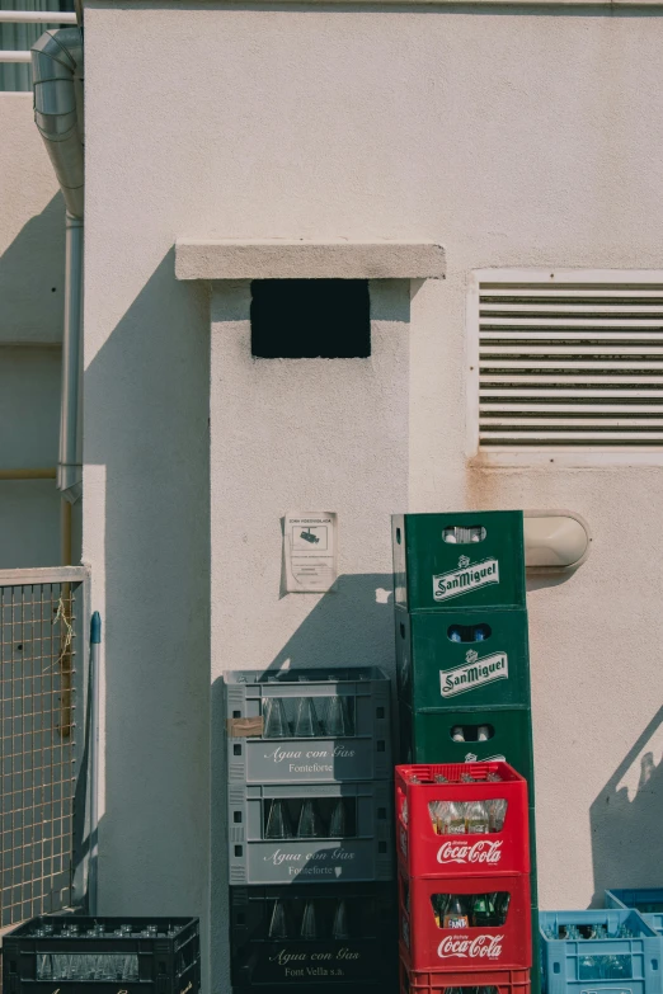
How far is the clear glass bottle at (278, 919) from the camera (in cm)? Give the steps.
Edge pixels: (277, 899), (277, 939)
Actual size ≈ 17.2 cm
Size in the image = 939 - 899 = 40 px
Focal length ≈ 1220 px
Distance = focal length * actual size / size in the image = 1220 * 17.2 / 40 = 524.6 cm
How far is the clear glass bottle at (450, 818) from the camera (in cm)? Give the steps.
Edge pixels: (452, 801), (452, 834)
Actual size ≈ 13.3 cm
Size in the image = 834 - 801 = 33 px
Distance = focal length * actual size / size in the image = 1220 * 13.3 / 33 = 491.7 cm
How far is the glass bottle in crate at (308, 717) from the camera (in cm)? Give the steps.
Edge pixels: (308, 696), (308, 737)
Actual size ≈ 18.0 cm
Size in the image = 737 - 696 = 41 px
Distance = focal length * actual size / size in the image = 1220 * 18.0 / 41 = 535.6 cm
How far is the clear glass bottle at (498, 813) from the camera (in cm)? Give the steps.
Edge pixels: (496, 798), (499, 832)
Actual size ≈ 13.3 cm
Size in the image = sqrt((499 - 496)^2 + (832 - 798)^2) = 34 px
Distance = focal length * actual size / size in the image = 1220 * 13.3 / 34 = 477.2 cm
